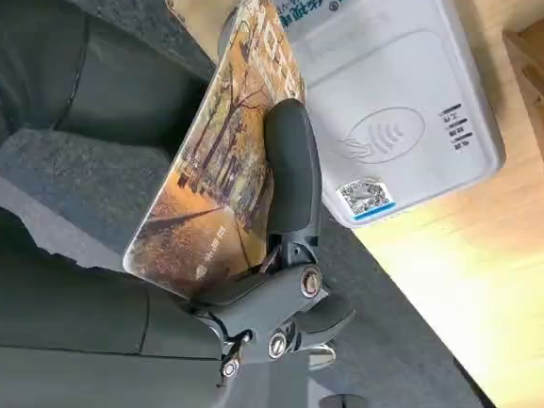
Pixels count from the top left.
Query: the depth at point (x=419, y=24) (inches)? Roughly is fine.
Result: 6 in.
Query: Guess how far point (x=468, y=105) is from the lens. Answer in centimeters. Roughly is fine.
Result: Looks like 17 cm.
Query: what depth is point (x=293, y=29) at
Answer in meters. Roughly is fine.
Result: Estimated at 0.16 m.
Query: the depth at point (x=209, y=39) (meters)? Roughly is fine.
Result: 0.19 m from the camera.
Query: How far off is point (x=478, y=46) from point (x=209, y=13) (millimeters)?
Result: I get 123 mm.
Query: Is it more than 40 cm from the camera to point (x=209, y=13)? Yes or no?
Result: no
